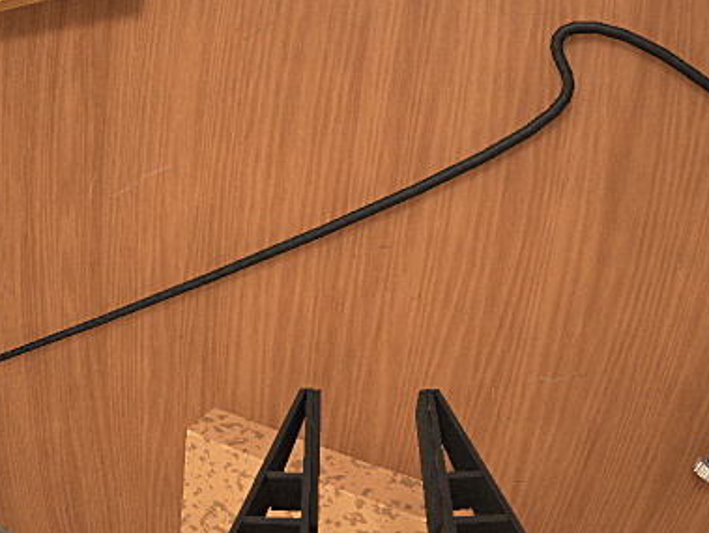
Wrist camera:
Euclidean distance the surface at (550, 331) to the box at (356, 530): 11.2 cm
depth to the box at (356, 530): 23.5 cm
the surface at (17, 384) depth from viewpoint: 31.8 cm
distance camera to the surface at (537, 36): 19.6 cm
the surface at (318, 79) depth estimate: 22.3 cm
depth to the surface at (332, 32): 21.7 cm
